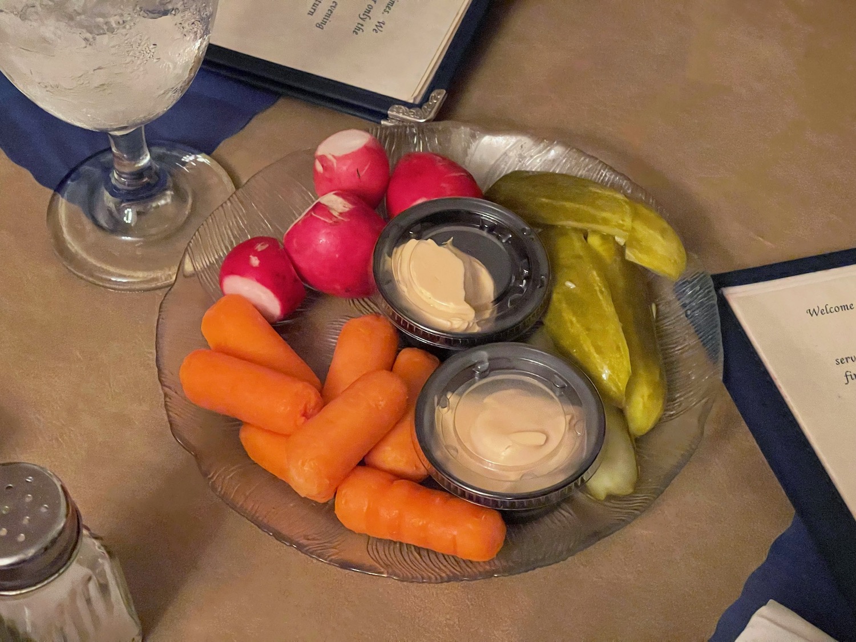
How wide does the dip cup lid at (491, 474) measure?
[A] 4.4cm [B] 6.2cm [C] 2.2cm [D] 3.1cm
B
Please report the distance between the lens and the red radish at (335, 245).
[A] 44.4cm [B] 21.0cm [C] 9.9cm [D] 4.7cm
A
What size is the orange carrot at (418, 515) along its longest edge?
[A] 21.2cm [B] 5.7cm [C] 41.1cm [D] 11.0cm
B
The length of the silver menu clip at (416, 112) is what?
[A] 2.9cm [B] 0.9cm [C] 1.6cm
A
